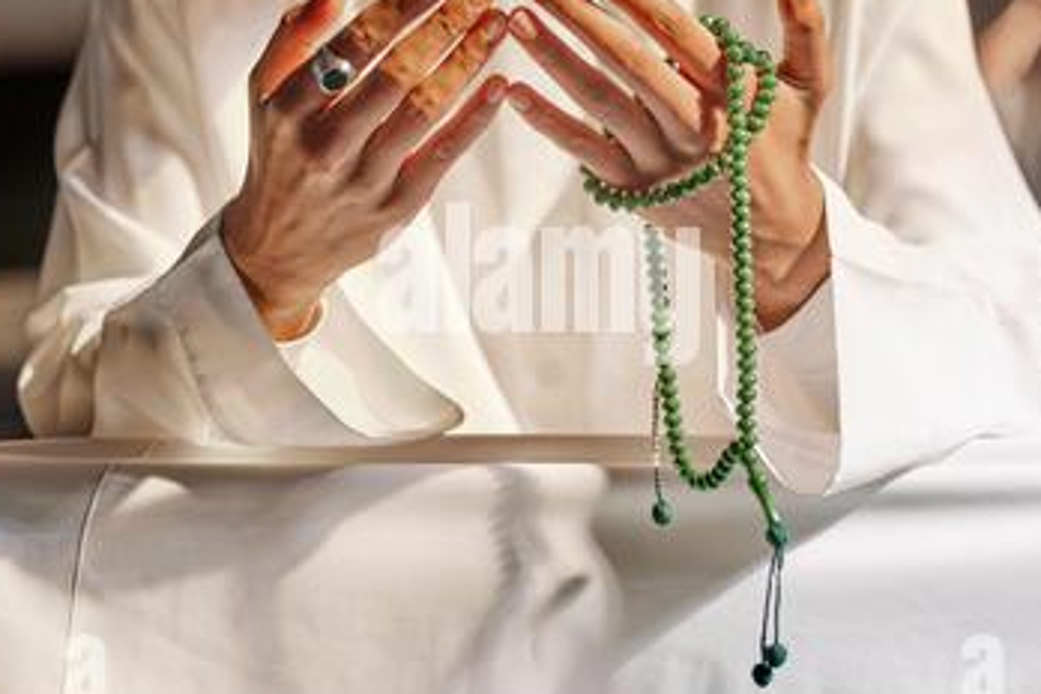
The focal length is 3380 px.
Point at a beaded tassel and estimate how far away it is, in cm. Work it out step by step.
Pixel: (746, 318)
Opposite edges: (704, 19), (758, 683)
Size in the image = sqrt((758 - 704)^2 + (683 - 19)^2) = 666 px
Physical size: about 37.0 cm
Depth = focal length * physical size / size in the image = 3380 * 37.0 / 666 = 187.8 cm
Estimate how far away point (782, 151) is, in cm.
191.7
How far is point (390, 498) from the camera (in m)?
1.91
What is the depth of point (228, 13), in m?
2.25
